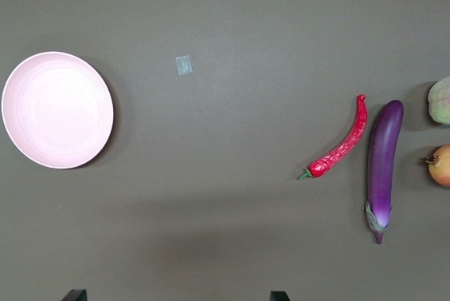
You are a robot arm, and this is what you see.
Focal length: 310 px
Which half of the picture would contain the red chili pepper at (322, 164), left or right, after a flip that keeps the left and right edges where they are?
right

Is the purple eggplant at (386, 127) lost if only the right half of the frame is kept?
no

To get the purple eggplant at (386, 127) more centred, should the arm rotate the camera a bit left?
no

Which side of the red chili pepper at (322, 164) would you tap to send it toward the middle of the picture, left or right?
right

